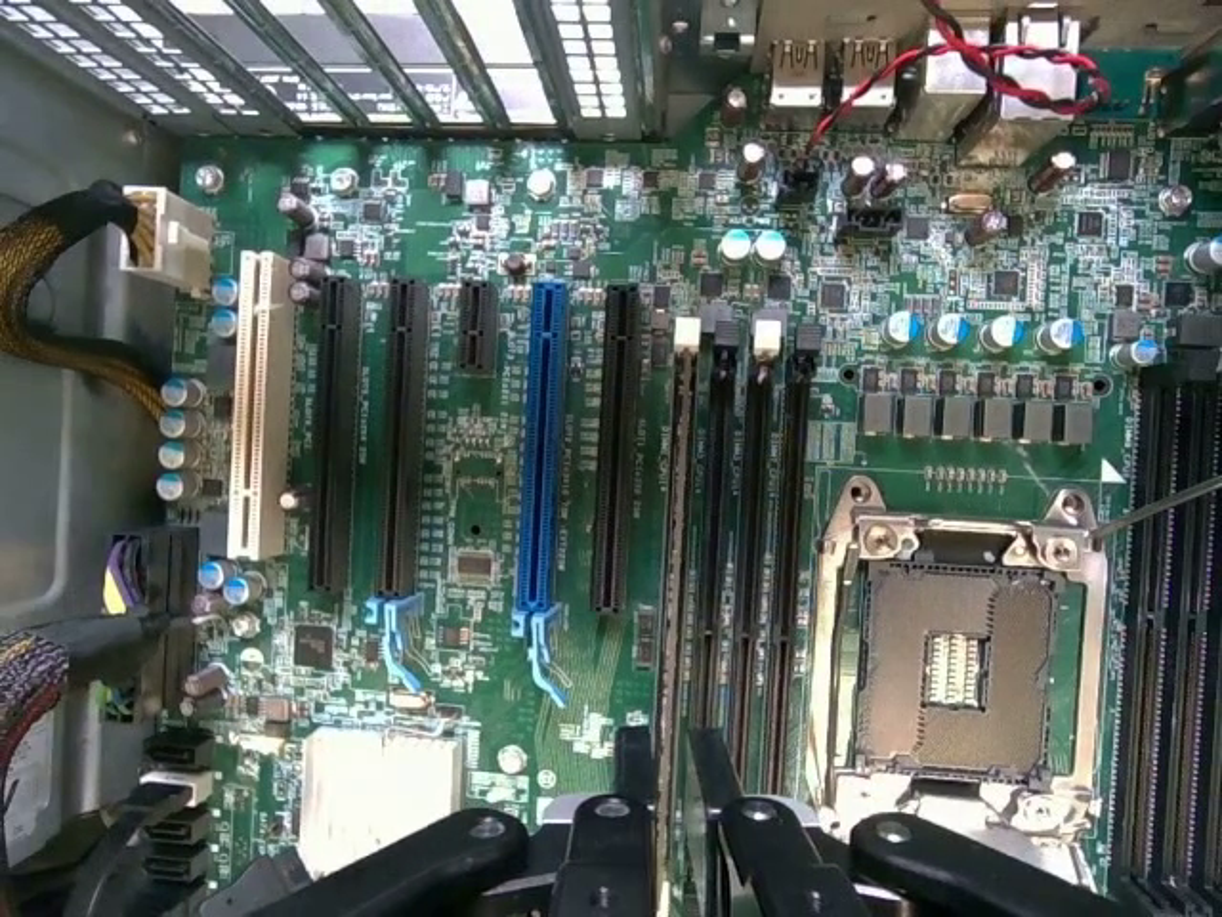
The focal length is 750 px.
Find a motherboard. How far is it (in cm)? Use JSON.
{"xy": [579, 440], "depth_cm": 21.5}
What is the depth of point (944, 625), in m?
0.204
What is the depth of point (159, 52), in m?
0.177
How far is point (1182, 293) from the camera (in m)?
0.199
